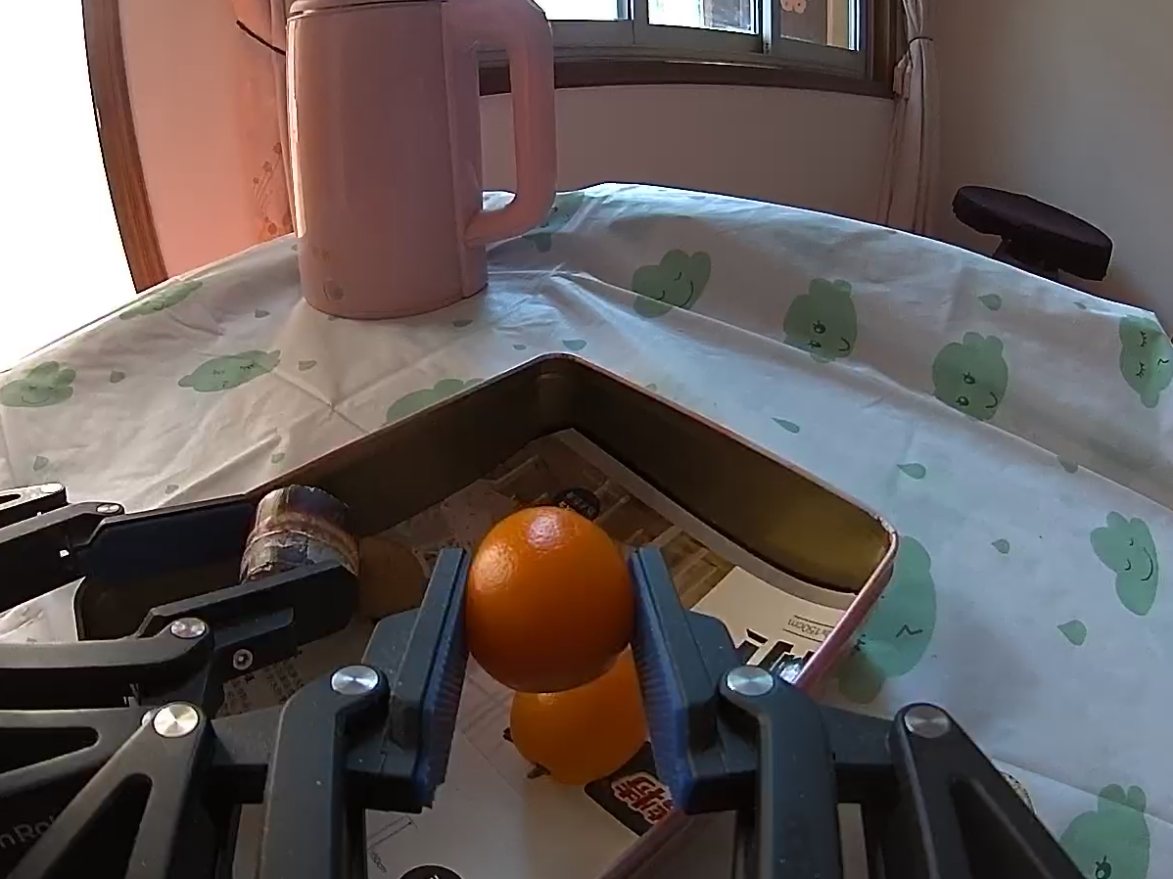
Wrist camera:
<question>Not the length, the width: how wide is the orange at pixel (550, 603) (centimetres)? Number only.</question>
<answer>3.1</answer>
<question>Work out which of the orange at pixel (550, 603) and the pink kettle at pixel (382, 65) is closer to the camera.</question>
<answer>orange</answer>
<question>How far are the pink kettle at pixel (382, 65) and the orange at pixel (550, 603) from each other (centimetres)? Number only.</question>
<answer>32.7</answer>
